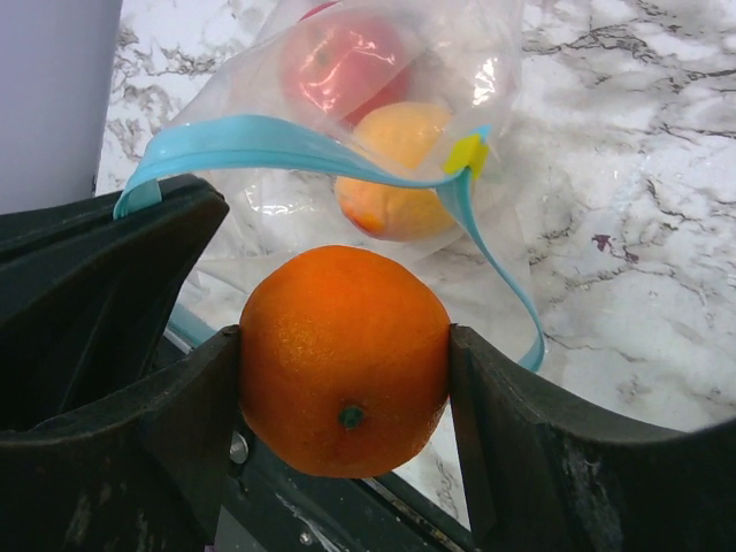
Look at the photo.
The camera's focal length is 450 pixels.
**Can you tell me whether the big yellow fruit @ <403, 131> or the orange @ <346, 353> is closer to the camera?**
That's the orange.

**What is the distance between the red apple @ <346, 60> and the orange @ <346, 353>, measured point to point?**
I get 18.2 cm.

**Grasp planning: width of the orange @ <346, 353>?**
Looks like 5.9 cm.

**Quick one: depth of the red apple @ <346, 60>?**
Around 23.9 cm.

